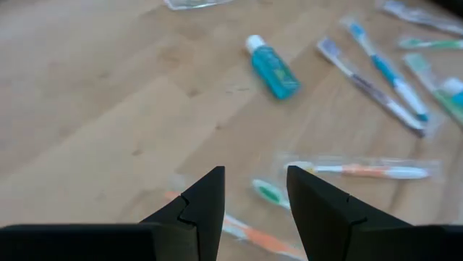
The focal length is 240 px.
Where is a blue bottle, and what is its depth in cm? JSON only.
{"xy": [270, 67], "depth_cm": 28.0}
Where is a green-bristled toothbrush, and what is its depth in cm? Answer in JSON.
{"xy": [270, 193], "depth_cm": 22.3}
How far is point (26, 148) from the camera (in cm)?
20.5
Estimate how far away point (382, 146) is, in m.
0.278
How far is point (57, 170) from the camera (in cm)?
20.2
